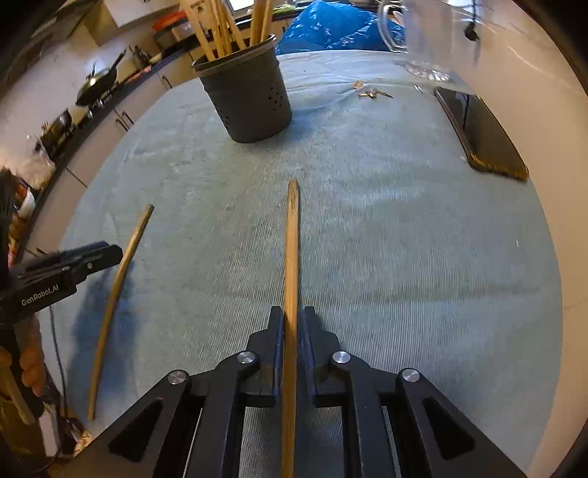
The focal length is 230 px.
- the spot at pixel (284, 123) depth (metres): 0.20
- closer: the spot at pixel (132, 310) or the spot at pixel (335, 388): spot at pixel (335, 388)
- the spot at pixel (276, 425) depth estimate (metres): 0.10
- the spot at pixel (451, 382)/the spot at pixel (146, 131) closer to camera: spot at pixel (451, 382)
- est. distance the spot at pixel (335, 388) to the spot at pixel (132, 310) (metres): 0.18
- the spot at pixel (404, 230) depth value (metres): 0.13
